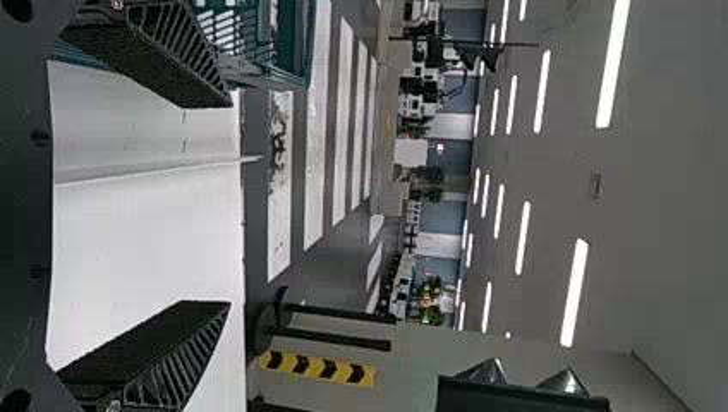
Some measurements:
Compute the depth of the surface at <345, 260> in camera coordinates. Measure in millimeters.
I'd say 5065 millimeters.
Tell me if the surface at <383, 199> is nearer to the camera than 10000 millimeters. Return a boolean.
true
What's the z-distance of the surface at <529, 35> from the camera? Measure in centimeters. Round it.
Looks like 685 centimeters.
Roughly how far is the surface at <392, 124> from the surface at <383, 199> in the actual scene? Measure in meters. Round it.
It comes to 1.71 meters.
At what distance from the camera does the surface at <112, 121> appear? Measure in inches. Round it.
The camera is 14 inches from the surface at <112, 121>.
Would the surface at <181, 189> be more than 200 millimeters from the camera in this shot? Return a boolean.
true
